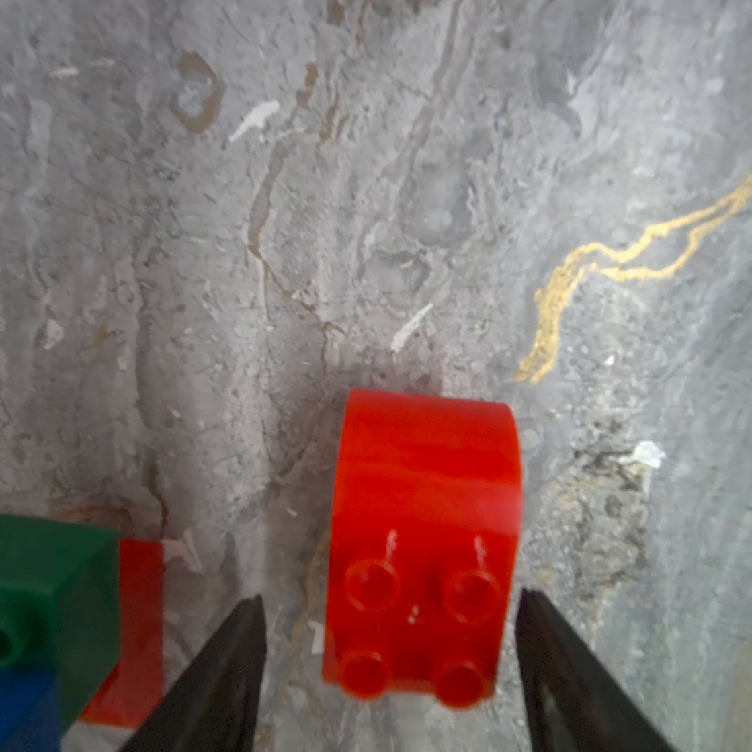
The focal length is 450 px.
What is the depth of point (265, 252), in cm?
10.4
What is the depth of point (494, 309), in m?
0.105
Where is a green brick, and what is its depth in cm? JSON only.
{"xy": [7, 591], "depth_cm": 8.0}
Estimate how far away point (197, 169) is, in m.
0.101
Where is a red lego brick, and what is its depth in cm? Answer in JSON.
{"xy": [427, 504], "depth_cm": 7.2}
